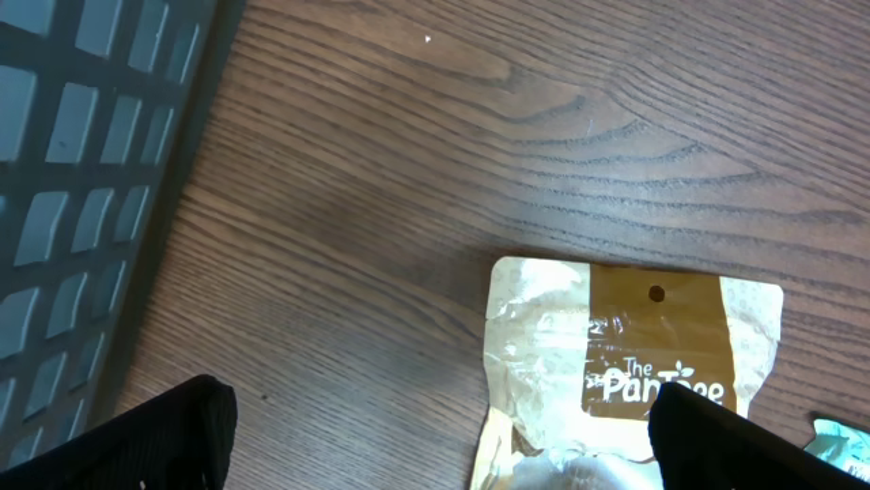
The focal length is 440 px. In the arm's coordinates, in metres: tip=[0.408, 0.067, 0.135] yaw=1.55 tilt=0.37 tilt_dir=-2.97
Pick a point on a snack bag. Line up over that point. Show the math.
Snack bag: pixel (602, 331)
Going straight down, the gripper lands at: (455, 284)
Error right in the image ≈ 0.066 m
Error up in the image ≈ -0.012 m
Image right, in the arm's axes = (cos(yaw), sin(yaw)) = (cos(1.55), sin(1.55)) = (0.021, 1.000)
Image up, in the arm's axes = (-sin(yaw), cos(yaw)) = (-1.000, 0.021)
Move = error right × image right + error up × image up = 0.066 × (0.021, 1.000) + (-0.012) × (-1.000, 0.021) = (0.013, 0.066) m
Target = tip + move = (0.408, 0.067) + (0.013, 0.066) = (0.421, 0.133) m
Distance to move = √(0.013² + 0.066²) = 0.067 m
Lined up before the move (within 0.02 m)? 0.067 ≥ 0.02, so no
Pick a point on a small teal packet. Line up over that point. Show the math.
Small teal packet: pixel (838, 447)
Going straight down, the gripper lands at: (455, 284)
Error right in the image ≈ 0.200 m
Error up in the image ≈ -0.081 m
Image right, in the arm's axes = (cos(yaw), sin(yaw)) = (cos(1.55), sin(1.55)) = (0.021, 1.000)
Image up, in the arm's axes = (-sin(yaw), cos(yaw)) = (-1.000, 0.021)
Move = error right × image right + error up × image up = 0.200 × (0.021, 1.000) + (-0.081) × (-1.000, 0.021) = (0.085, 0.198) m
Target = tip + move = (0.408, 0.067) + (0.085, 0.198) = (0.493, 0.265) m
Distance to move = √(0.085² + 0.198²) = 0.215 m
Lined up before the move (within 0.02 m)? 0.215 ≥ 0.02, so no
